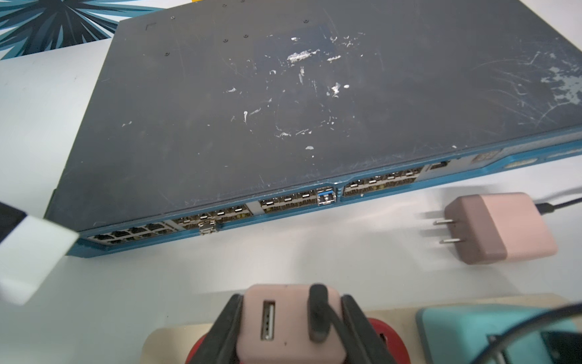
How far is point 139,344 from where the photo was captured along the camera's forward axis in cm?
16.7

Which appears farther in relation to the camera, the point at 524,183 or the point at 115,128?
the point at 115,128

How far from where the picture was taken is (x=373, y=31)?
223mm

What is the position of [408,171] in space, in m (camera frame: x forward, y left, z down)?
(0.172, -0.089, -0.008)

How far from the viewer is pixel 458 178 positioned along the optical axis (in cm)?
18.7

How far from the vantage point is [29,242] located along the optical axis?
0.308 feet

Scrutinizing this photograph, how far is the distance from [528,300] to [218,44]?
1.097 feet

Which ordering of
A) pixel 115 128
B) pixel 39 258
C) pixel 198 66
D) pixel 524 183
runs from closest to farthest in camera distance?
pixel 39 258
pixel 524 183
pixel 115 128
pixel 198 66

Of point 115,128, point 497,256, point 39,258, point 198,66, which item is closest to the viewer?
point 39,258

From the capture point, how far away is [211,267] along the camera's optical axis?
185mm

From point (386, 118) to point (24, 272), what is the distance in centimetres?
21.5

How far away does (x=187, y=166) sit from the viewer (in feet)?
0.589

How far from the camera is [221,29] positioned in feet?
0.855

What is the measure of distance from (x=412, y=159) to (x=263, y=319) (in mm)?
134

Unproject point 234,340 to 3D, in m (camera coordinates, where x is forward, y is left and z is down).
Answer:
(0.077, 0.019, 0.050)

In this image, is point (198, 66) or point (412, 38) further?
point (198, 66)

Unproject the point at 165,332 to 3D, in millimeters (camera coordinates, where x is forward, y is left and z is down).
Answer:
(142, 79, 88)

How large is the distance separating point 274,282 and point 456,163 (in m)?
0.163

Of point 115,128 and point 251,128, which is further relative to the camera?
point 115,128

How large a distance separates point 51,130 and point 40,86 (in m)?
0.112

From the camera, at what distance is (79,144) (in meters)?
0.206

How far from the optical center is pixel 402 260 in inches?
6.65

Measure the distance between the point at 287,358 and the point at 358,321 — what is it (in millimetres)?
28
